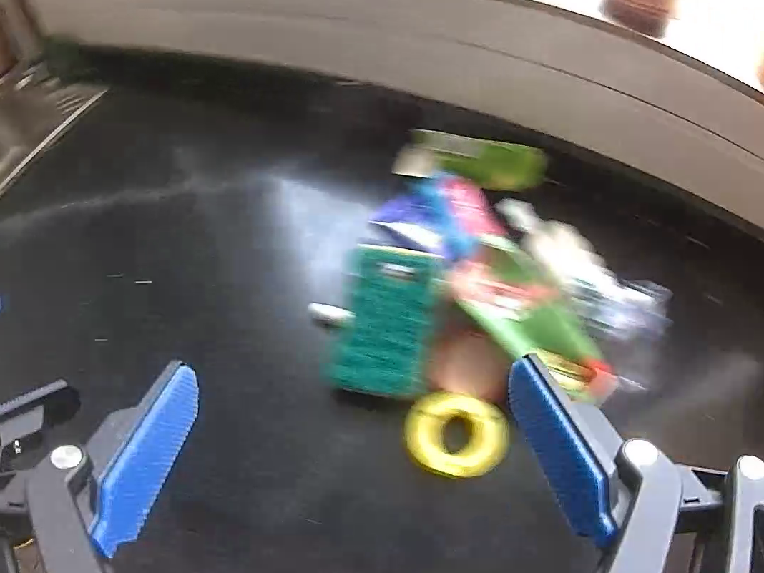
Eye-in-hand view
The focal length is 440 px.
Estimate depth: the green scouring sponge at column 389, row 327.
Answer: Depth: 0.279 m.
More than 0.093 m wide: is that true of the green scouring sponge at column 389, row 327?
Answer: no
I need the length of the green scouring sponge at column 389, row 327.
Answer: It's about 0.098 m long.
